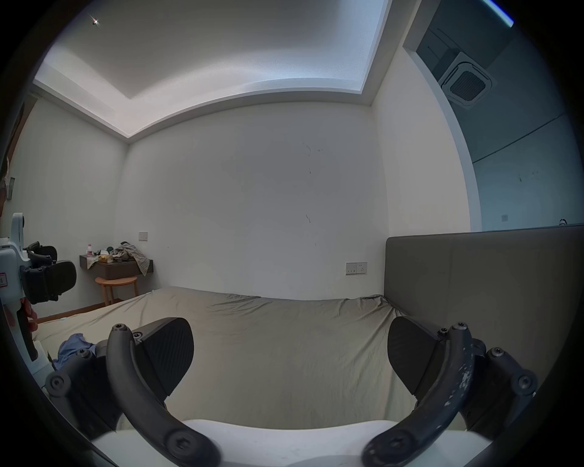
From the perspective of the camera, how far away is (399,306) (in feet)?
3.171

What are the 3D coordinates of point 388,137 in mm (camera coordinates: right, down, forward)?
(820, -816, 1171)

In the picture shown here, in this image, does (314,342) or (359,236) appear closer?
(314,342)

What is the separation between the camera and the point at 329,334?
2.535 ft

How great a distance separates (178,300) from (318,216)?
51.20 inches

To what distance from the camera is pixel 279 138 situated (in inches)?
55.80

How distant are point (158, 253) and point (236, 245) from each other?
94.5 centimetres

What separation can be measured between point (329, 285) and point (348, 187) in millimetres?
822

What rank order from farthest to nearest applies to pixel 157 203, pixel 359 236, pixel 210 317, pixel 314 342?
pixel 157 203 → pixel 359 236 → pixel 210 317 → pixel 314 342

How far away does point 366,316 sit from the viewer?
95.3cm

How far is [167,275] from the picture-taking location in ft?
4.712

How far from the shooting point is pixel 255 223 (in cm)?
139.5

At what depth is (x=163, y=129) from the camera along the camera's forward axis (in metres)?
1.522

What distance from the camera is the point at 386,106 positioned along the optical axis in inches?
42.84

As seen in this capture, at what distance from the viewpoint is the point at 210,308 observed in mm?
1039

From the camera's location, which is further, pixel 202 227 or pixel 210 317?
pixel 202 227

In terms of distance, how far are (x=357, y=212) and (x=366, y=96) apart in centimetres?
121.4

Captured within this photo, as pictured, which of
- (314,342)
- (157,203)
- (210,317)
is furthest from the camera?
(157,203)

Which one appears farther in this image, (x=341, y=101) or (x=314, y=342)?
(x=341, y=101)

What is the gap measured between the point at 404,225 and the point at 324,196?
671mm

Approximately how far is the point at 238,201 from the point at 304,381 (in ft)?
4.377

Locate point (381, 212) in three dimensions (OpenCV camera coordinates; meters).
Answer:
(0.758, -0.178, 1.335)

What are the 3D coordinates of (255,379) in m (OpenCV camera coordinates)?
(-0.128, 0.502, 0.447)
